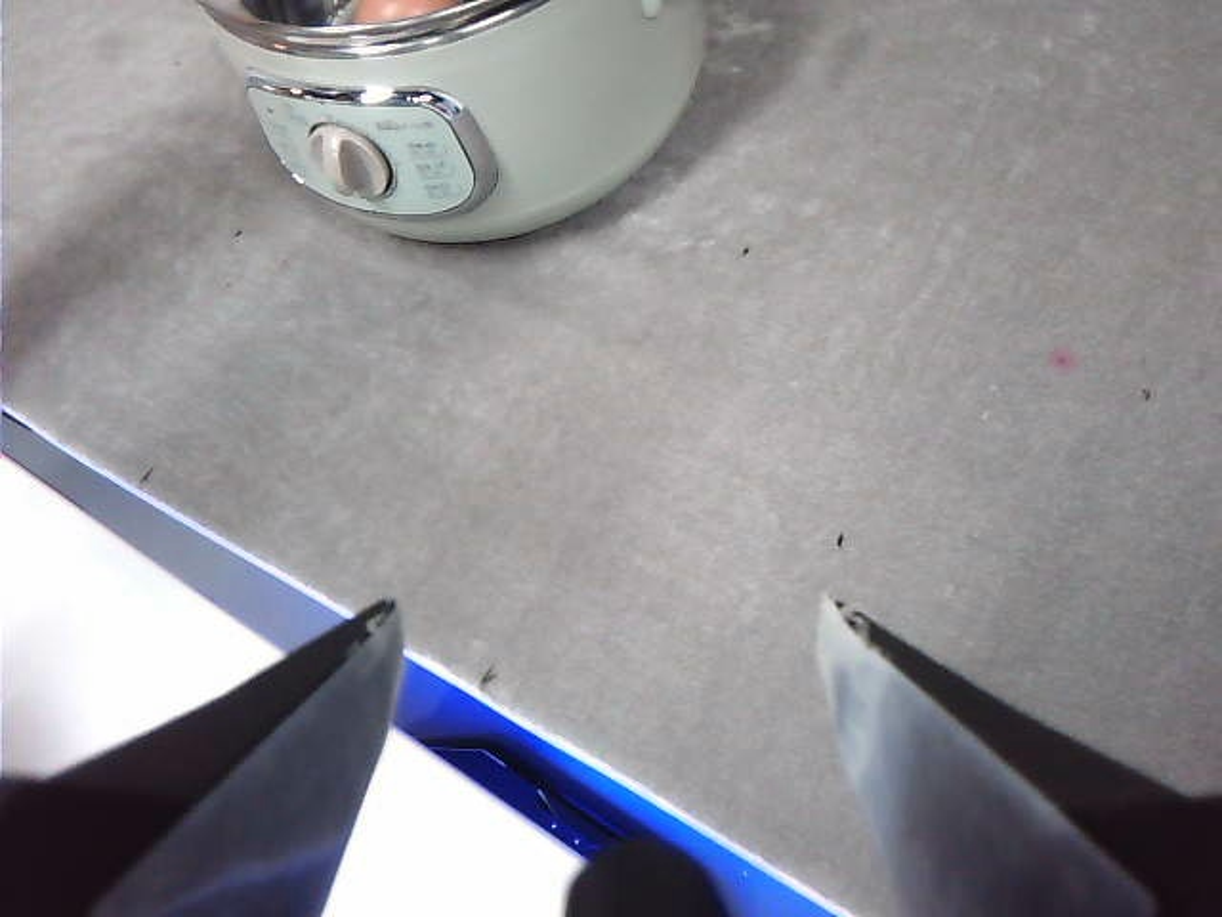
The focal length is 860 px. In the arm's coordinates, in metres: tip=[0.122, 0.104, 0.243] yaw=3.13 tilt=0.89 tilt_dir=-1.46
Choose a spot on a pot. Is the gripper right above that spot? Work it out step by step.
Pot: pixel (556, 115)
Spot straight below the gripper: (714, 834)
Gap right in the image ≈ -0.054 m
Gap up in the image ≈ 0.289 m
Image right, in the arm's axes = (cos(yaw), sin(yaw)) = (cos(3.13), sin(3.13)) = (-1.000, 0.012)
Image up, in the arm's axes = (-sin(yaw), cos(yaw)) = (-0.012, -1.000)
Move = gap right · image right + gap up · image up = -0.054 · (-1.000, 0.012) + 0.289 · (-0.012, -1.000) = (0.051, -0.290) m
Target = tip + move = (0.122, 0.104) + (0.051, -0.290) = (0.173, -0.186) m
Length of the move = √(0.051² + (-0.290)²) = 0.294 m
Lined up (within 0.02 m)? 0.294 ≥ 0.02, so no
